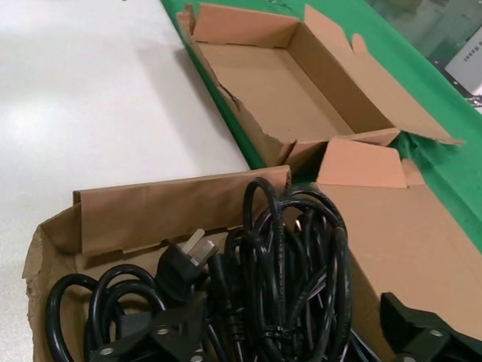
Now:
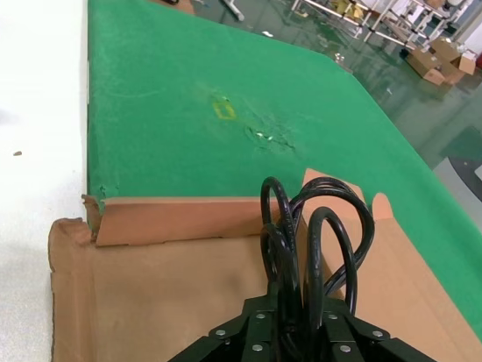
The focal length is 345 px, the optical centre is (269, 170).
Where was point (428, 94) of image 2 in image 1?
[401, 8]
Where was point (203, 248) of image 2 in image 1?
[249, 49]
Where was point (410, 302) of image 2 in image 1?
[381, 88]
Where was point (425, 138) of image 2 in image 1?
hidden
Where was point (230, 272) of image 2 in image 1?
[267, 61]
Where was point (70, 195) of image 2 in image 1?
[164, 21]
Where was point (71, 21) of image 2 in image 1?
out of view
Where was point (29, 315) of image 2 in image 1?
[170, 67]
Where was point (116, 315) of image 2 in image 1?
[214, 68]
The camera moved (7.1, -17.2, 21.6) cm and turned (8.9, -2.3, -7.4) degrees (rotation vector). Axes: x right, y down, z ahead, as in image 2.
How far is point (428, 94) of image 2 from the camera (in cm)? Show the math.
In image 1: (401, 8)
Lens distortion: small
Corrected for the turn = (401, 8) rotated by (-8.9, 2.3, 7.4) degrees = (425, 85)
Disparity in y = 85 - 94 = -9 px, too small to triangulate
Depth ≈ 400.1 cm
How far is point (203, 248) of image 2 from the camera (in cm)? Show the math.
In image 1: (249, 49)
Lens distortion: small
Corrected for the turn = (249, 49) rotated by (-8.9, 2.3, 7.4) degrees = (275, 106)
Disparity in y = 106 - 248 = -142 px
Pixels from centre = 106 - 170 = -64 px
Depth = (focal length × move down - pixels from centre × move ahead) / disparity = (345 × (-17.2) - (-64) × 21.6) / (-142) = (-5934 - (-1382.4)) / (-142) = -4551.6 / (-142) = 32.1 cm
